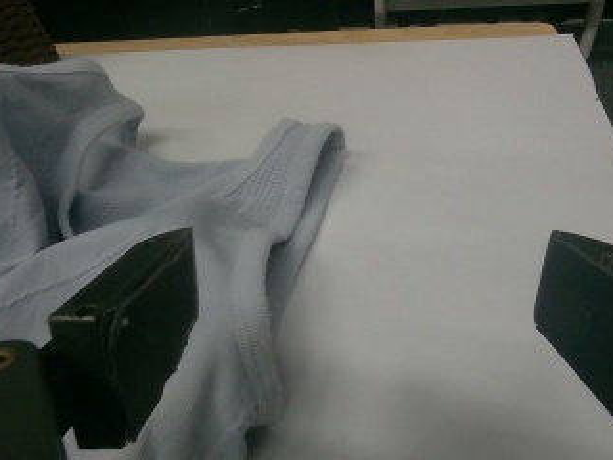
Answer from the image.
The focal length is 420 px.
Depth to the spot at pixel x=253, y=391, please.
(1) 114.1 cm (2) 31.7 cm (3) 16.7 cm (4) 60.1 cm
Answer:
(3)
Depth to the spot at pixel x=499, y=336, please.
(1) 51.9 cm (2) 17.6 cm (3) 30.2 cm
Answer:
(2)
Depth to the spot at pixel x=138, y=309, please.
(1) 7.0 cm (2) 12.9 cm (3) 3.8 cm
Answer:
(1)
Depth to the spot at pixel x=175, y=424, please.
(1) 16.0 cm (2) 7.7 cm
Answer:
(1)
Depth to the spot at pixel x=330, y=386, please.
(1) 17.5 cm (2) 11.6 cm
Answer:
(1)
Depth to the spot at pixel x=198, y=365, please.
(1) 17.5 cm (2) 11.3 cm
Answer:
(1)
